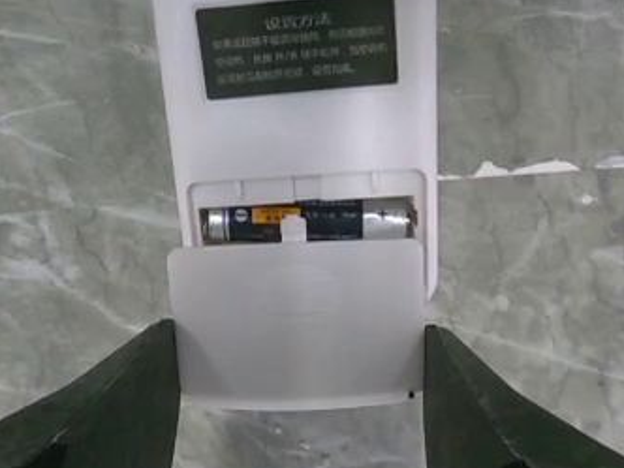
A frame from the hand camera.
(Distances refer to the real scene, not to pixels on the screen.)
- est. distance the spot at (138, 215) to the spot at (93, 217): 10 millimetres
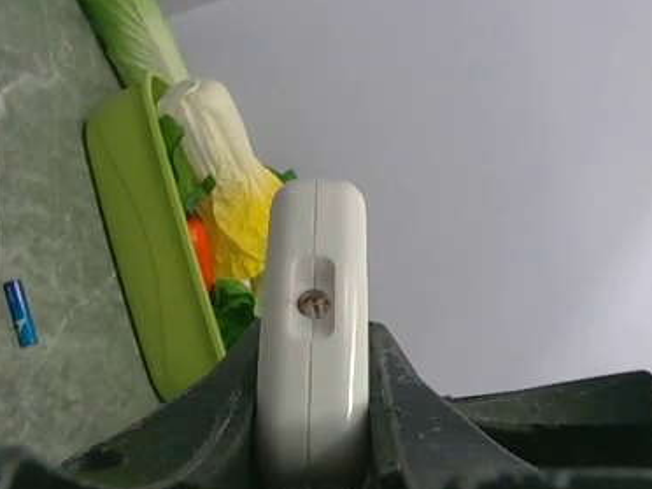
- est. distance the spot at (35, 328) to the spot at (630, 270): 684 millimetres
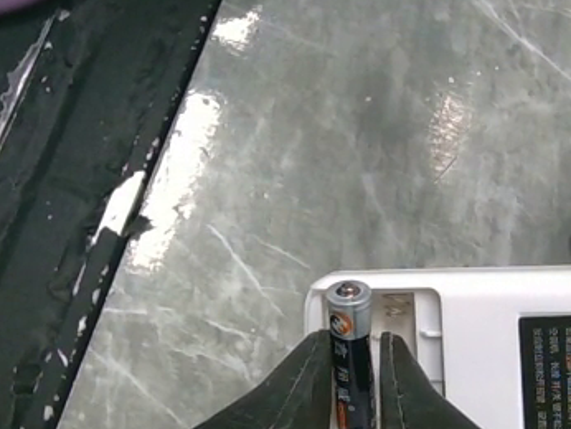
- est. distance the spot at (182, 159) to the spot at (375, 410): 190 millimetres
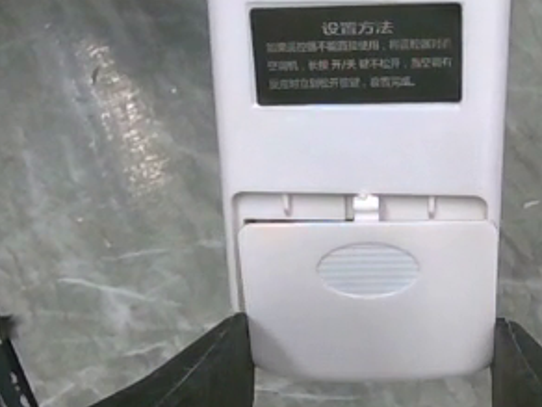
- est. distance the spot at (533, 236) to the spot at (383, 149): 214 millimetres
